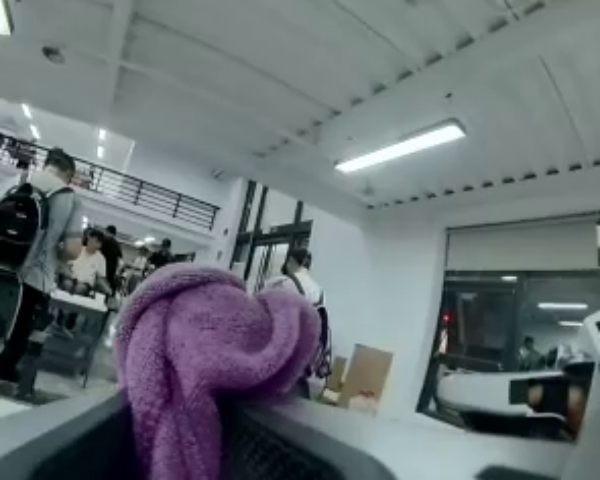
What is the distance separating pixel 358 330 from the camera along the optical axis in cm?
441.0

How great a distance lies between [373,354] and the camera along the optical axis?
4.086 meters

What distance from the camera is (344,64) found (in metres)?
2.144

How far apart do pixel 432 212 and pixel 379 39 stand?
268.2 cm

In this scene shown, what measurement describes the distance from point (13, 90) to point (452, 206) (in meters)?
5.176

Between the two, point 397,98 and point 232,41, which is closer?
point 232,41

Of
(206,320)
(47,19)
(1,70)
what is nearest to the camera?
(206,320)

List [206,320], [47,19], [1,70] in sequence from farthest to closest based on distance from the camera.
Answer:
[1,70] > [47,19] > [206,320]

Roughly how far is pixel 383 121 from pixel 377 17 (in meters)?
1.057

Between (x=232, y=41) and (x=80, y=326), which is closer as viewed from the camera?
(x=232, y=41)

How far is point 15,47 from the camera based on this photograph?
5.510 ft

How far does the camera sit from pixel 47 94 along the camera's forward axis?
2.217 metres

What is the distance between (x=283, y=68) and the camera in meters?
2.222

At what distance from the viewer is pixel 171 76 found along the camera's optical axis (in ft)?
7.593

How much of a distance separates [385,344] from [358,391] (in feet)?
2.201

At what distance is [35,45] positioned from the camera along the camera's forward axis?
172.1 centimetres

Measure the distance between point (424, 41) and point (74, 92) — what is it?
3.071m

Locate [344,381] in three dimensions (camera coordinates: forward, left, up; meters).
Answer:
(4.175, -0.684, -1.876)

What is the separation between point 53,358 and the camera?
2122mm

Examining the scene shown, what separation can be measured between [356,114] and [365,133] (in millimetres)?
282

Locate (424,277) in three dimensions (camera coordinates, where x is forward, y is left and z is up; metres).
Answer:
(4.028, -1.549, -0.451)

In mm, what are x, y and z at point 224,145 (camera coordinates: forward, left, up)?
(3442, 818, 1110)
